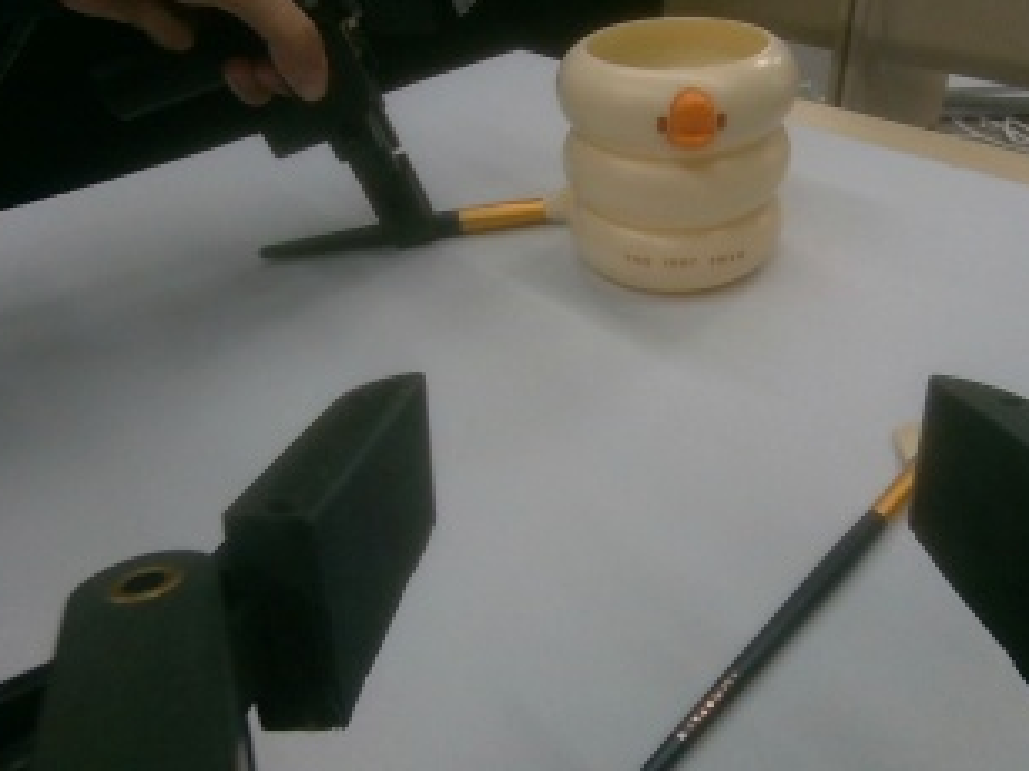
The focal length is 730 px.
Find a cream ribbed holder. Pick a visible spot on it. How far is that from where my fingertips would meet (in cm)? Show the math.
Where the fingertips would meet: at (663, 410), depth ~ 11.2 cm
Cream ribbed holder: at (678, 85), depth ~ 27.4 cm
Ahead = object depth - fingertip depth = 27.4 - 11.2 = 16.2 cm
Right of the fingertips ~ 1.9 cm
Down from the fingertips ~ -11.3 cm
Total distance = sqrt(ahead**2 + right**2 + down**2) = sqrt(16.2**2 + 1.9**2 + (-11.3)**2) = 19.8 cm
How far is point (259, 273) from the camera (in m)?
0.365
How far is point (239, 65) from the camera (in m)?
0.303
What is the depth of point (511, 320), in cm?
32.5
